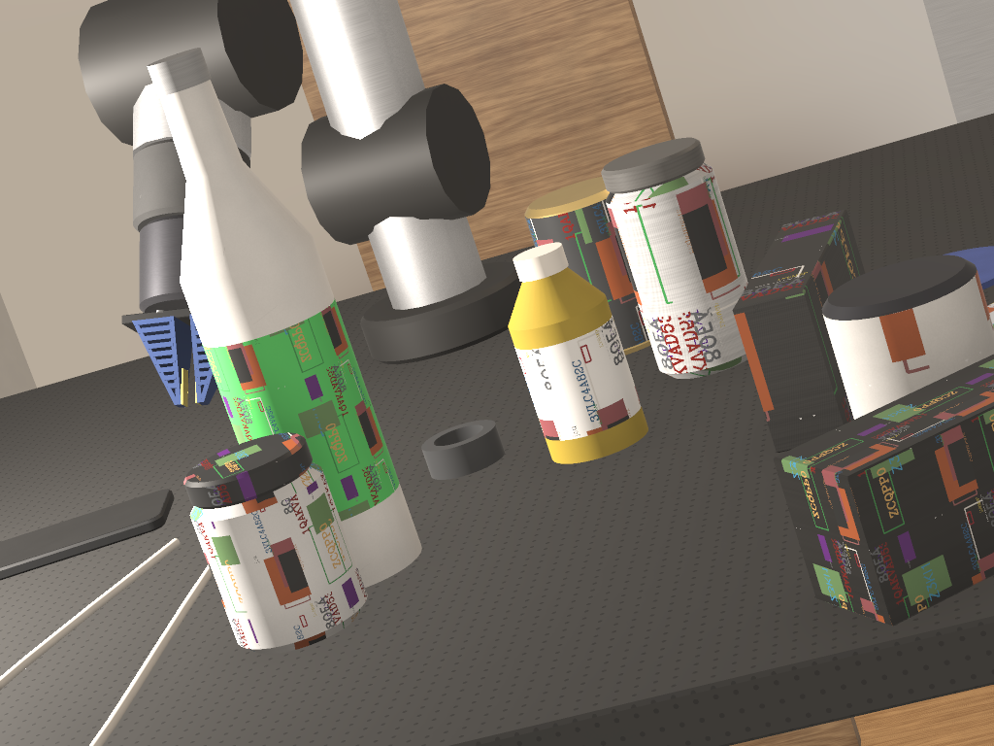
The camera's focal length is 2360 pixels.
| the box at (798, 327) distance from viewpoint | 1.25 m |
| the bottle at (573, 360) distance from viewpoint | 1.36 m |
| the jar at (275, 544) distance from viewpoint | 1.20 m |
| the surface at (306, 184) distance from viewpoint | 1.76 m |
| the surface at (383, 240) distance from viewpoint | 1.76 m |
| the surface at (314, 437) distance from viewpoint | 1.26 m |
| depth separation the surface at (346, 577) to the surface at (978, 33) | 1.88 m |
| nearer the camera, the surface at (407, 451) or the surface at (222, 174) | the surface at (222, 174) |
